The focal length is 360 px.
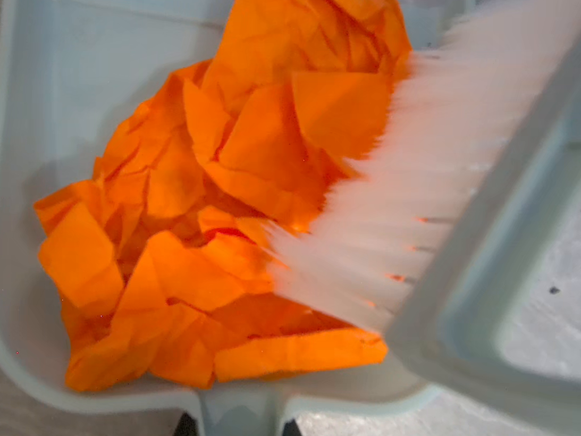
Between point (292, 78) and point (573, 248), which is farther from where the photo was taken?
point (573, 248)

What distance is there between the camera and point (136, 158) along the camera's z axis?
0.293 feet

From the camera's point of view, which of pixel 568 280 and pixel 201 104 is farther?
pixel 568 280

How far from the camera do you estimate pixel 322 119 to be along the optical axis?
0.093 m

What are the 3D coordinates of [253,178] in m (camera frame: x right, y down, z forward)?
(-0.010, -0.009, 0.090)

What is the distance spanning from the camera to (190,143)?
0.091 meters

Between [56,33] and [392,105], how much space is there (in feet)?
0.317

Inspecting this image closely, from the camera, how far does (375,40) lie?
105 millimetres

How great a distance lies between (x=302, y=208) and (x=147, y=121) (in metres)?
0.047

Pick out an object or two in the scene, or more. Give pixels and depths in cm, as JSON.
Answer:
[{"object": "orange paper scrap", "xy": [208, 202], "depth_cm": 9.0}, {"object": "grey-blue dustpan", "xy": [48, 80], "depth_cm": 9.3}]

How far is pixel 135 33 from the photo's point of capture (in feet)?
0.329

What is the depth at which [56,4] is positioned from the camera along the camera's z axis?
0.313 ft

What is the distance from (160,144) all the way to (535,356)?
137 millimetres

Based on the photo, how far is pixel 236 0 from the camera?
0.311 feet

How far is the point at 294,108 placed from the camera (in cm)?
9.3

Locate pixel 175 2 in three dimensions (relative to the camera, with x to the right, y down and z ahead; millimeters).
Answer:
(-35, -60, 104)
